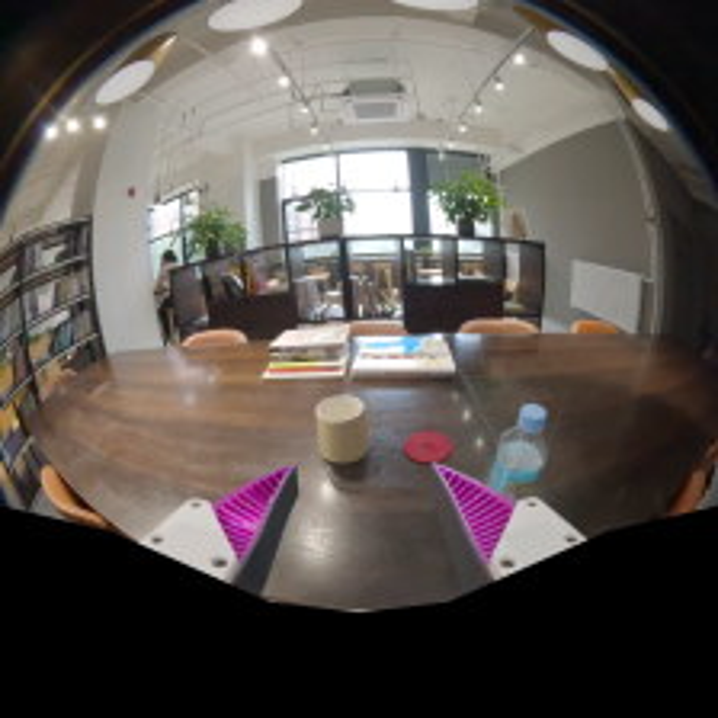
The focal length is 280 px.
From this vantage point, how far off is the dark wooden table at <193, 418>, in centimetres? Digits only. 60.0
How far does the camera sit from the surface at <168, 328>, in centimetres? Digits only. 319.7
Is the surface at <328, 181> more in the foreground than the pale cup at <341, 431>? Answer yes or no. no
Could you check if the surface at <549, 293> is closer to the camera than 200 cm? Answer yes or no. no
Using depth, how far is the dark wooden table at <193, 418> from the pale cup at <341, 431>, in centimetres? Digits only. 42.4
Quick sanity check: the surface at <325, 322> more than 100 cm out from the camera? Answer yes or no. yes
